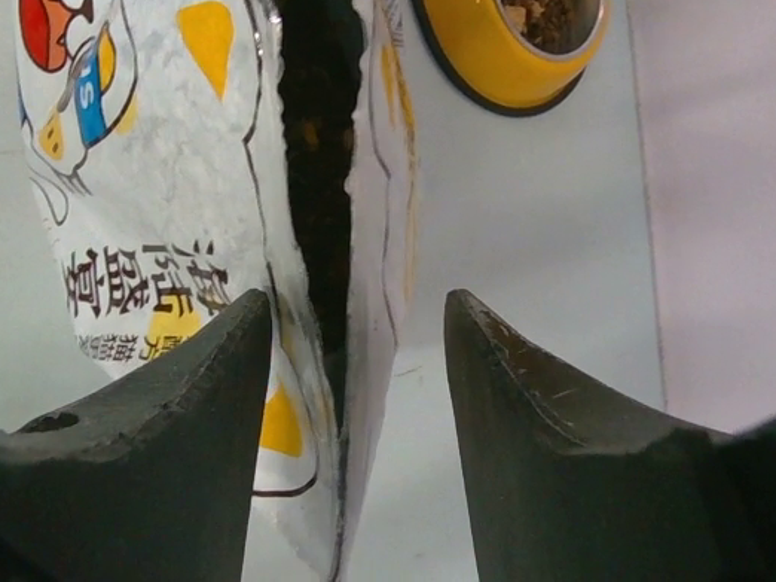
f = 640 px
tcp to the yellow double bowl @ (516, 79) along the approach axis, how far
I need it in cm. Format: JSON
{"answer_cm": 33.0}

gap between jaw tips and the bag @ (214, 94) in cm? Format: JSON
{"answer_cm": 5.6}

How far left/right must the TCP travel to sit in line with the yellow double bowl @ (516, 79) in cm? Format: JSON Use signs: + is right.
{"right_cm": 12.7}

